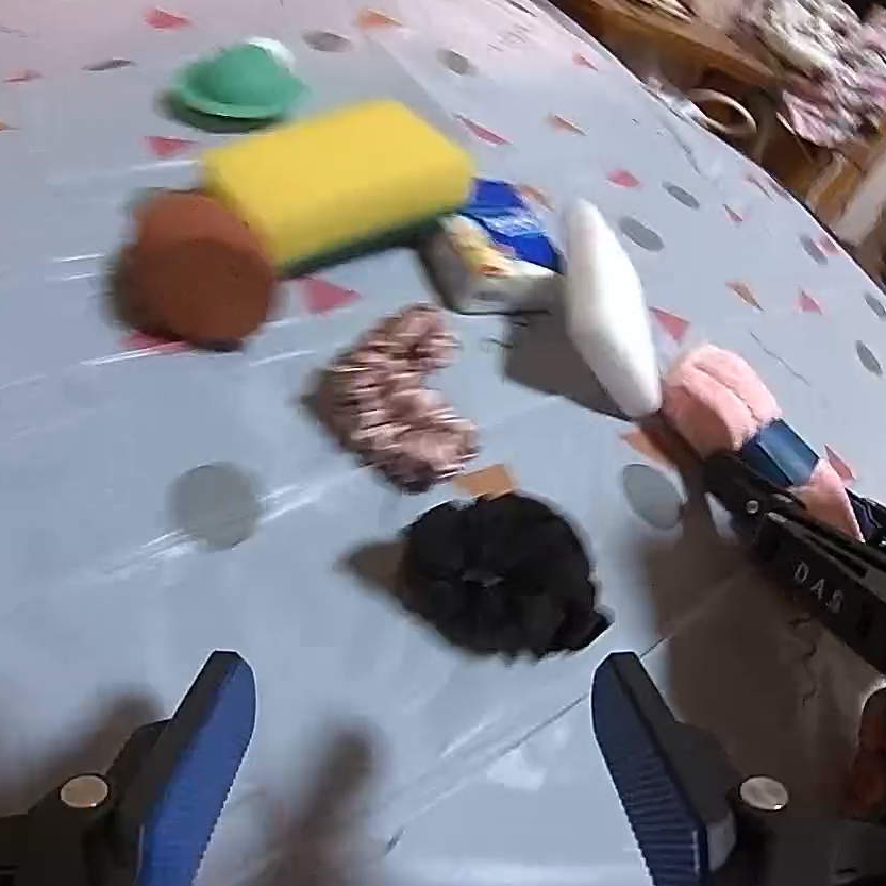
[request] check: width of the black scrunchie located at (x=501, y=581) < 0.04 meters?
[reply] no
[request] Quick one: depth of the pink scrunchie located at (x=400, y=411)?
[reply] 222 millimeters
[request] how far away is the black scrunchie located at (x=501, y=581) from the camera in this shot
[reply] 187 millimeters
